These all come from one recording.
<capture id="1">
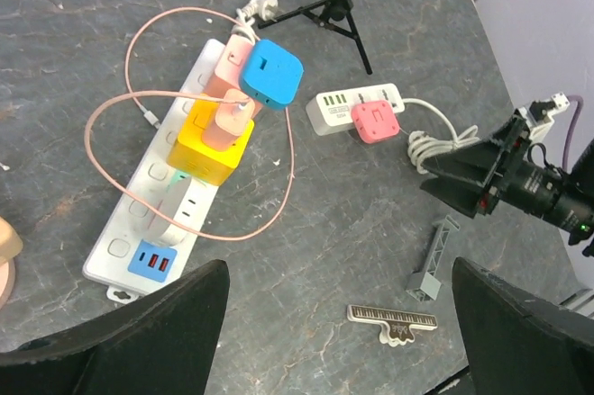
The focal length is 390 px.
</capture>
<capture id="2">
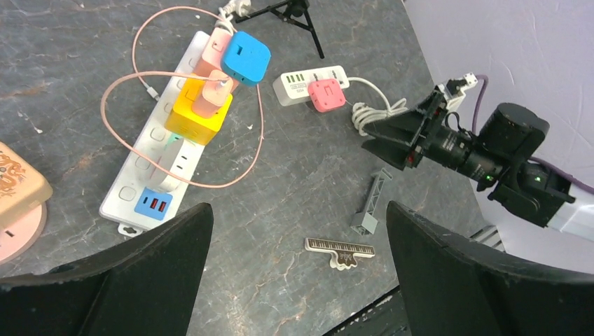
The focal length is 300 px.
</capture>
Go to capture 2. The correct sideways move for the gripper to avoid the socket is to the right.
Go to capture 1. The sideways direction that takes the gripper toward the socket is left.
